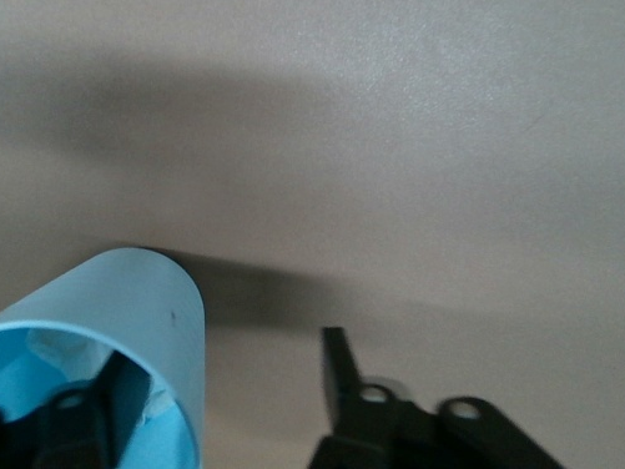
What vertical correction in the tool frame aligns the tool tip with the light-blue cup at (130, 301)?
up 1.0 in
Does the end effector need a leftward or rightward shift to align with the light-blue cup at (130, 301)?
left
